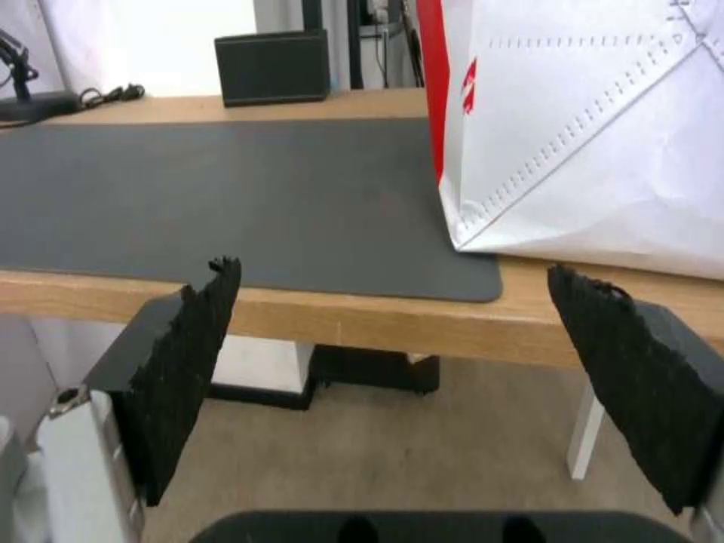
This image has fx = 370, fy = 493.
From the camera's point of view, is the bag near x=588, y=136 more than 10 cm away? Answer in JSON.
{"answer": true}
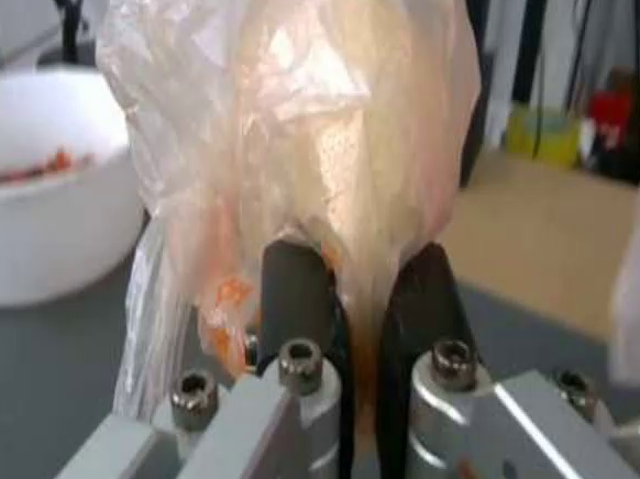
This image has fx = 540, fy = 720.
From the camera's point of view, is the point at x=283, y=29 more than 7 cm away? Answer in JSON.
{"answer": true}
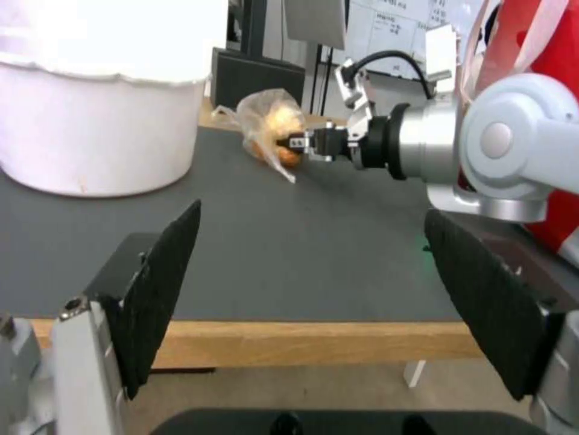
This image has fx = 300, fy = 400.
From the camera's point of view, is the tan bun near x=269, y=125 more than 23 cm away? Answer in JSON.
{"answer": true}
